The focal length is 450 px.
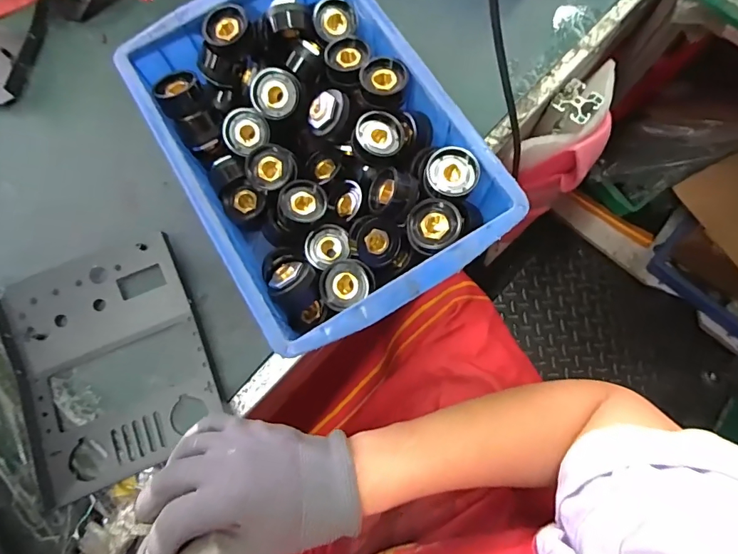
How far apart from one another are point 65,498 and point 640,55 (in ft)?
2.601

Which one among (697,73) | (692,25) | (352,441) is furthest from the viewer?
(697,73)

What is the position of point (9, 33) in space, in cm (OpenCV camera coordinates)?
(-36.7, -24.8, 45.4)

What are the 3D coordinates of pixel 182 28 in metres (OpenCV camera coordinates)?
(-0.152, -0.202, 0.364)

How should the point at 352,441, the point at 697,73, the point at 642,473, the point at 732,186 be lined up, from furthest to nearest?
the point at 697,73 → the point at 732,186 → the point at 352,441 → the point at 642,473

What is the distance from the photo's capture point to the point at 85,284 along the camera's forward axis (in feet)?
1.262

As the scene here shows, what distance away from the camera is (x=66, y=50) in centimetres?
45.7

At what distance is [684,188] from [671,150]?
0.116 m

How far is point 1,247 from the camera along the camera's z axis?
1.342 ft

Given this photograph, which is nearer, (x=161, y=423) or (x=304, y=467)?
(x=304, y=467)

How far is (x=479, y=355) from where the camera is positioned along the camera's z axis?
0.554 m

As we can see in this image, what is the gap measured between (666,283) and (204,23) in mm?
1072

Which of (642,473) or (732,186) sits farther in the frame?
(732,186)

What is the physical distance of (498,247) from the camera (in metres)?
0.701

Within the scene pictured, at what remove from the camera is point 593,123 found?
0.468m

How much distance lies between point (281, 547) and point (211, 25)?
1.257 ft

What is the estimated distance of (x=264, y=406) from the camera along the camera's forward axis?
1.251 ft

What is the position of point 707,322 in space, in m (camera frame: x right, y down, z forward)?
(0.739, 0.099, 1.007)

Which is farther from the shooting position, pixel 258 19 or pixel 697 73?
pixel 697 73

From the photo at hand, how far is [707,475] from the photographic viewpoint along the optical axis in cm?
24.3

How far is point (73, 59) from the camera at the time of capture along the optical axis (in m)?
0.457

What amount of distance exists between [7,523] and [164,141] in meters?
0.324

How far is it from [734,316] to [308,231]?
3.389ft
